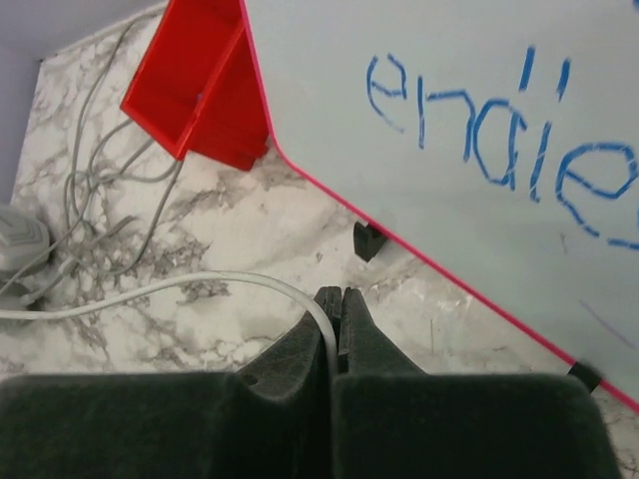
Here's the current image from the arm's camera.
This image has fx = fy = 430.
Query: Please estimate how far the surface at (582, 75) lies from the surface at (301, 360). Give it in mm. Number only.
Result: 127
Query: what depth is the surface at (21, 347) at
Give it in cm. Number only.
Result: 64.1
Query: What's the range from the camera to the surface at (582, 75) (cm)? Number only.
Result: 13.3
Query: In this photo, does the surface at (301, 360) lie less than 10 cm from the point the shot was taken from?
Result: yes
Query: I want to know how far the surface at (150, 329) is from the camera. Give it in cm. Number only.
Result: 46.7
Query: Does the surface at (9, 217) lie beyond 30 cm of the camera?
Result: yes
